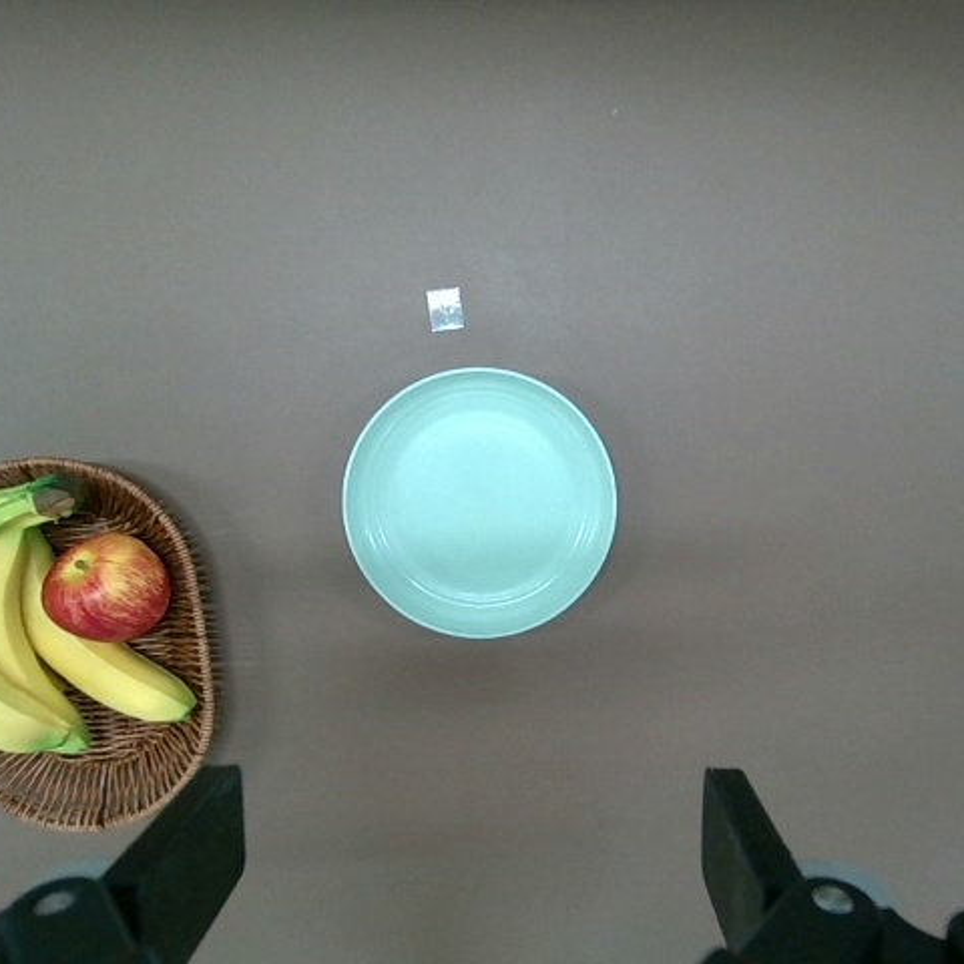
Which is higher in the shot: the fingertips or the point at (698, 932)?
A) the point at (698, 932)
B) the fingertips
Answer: B) the fingertips
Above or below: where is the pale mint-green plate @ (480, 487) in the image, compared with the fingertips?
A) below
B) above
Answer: B) above
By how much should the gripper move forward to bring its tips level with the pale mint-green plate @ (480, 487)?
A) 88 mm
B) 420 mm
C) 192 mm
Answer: B) 420 mm
